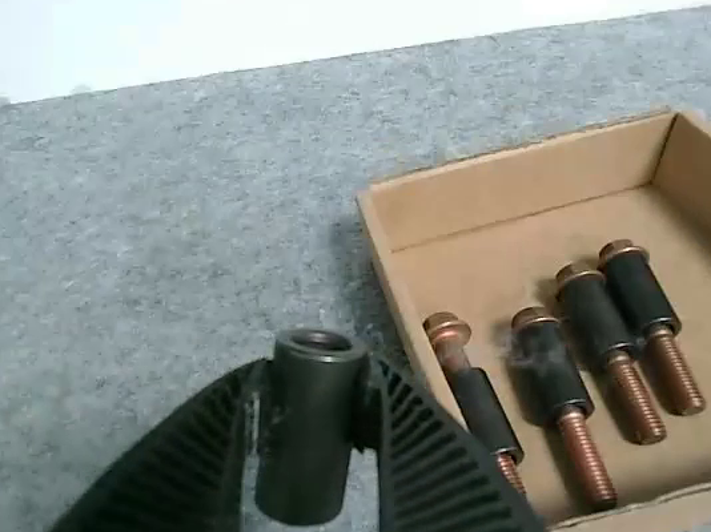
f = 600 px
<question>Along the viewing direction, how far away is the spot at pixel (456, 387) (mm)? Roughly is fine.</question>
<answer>208 millimeters</answer>
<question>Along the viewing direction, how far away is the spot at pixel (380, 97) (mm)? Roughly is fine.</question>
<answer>389 millimeters</answer>
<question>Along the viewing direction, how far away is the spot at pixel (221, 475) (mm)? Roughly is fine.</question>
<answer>92 millimeters</answer>
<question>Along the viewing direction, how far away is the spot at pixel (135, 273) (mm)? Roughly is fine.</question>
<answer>294 millimeters</answer>
